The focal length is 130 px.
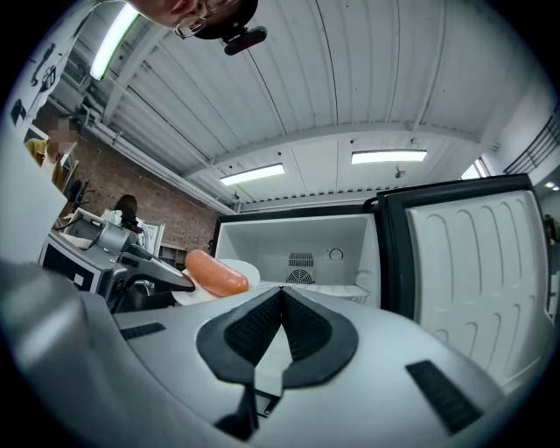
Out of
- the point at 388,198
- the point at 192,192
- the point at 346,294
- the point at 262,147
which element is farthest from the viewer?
the point at 192,192

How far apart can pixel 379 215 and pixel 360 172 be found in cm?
271.4

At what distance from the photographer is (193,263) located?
0.599ft

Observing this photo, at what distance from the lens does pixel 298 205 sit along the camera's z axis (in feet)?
11.351

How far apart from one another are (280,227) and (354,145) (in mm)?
2206

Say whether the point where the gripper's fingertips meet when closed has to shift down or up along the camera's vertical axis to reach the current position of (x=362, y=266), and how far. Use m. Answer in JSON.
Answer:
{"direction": "down", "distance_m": 0.050}

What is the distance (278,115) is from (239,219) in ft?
5.807

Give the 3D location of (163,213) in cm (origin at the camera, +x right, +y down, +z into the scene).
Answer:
(-237.9, -19.6, 213.1)

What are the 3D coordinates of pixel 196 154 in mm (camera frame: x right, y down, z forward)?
(-1423, -1144, 1842)

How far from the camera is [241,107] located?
4.318ft

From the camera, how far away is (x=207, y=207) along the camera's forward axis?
3.297 meters

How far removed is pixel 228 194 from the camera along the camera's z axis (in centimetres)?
347.0

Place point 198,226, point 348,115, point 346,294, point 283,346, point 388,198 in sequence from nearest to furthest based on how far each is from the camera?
point 388,198 → point 346,294 → point 283,346 → point 348,115 → point 198,226

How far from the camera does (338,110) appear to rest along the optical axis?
1.286 metres

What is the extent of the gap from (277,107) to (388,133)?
145.2 centimetres

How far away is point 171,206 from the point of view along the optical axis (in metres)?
2.305

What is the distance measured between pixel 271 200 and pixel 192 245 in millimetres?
2370

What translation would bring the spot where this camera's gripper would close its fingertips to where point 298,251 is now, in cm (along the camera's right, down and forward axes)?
(6.8, 5.0, 35.6)

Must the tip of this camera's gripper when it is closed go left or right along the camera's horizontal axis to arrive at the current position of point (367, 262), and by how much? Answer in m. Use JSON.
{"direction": "right", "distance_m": 0.186}

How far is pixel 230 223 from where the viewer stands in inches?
13.49

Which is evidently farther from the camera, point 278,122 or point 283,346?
point 278,122

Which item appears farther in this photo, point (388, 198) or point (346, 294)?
point (346, 294)

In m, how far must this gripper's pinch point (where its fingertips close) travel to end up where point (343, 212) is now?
0.210

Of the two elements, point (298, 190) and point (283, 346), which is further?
point (298, 190)

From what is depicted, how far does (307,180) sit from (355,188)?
1214 millimetres

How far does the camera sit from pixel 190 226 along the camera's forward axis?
275.5 centimetres

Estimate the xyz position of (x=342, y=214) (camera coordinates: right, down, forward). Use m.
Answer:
(0.123, -0.016, 0.252)
